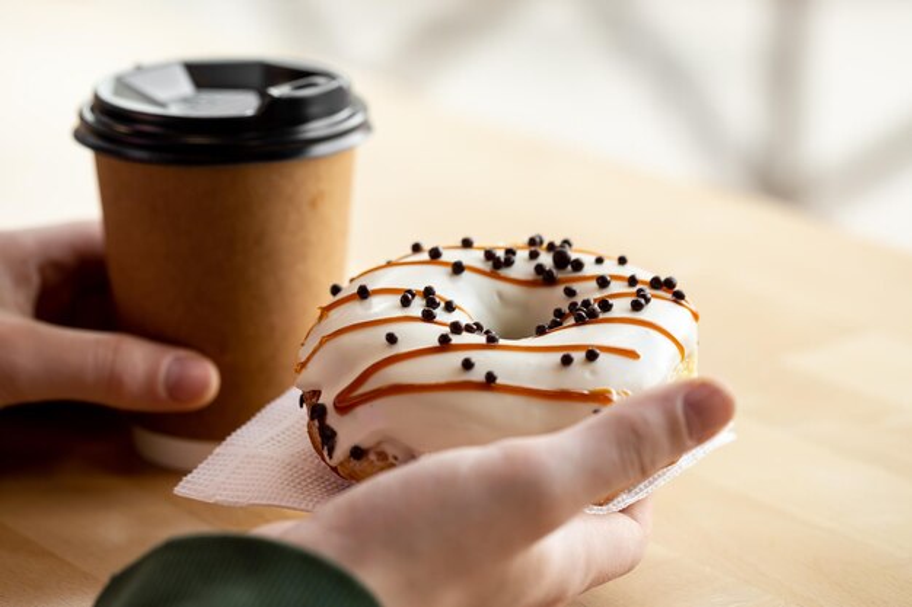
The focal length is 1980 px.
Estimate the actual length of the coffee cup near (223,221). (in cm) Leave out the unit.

11.6

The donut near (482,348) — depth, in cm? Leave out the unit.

49.3

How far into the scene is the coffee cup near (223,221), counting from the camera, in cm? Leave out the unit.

57.3

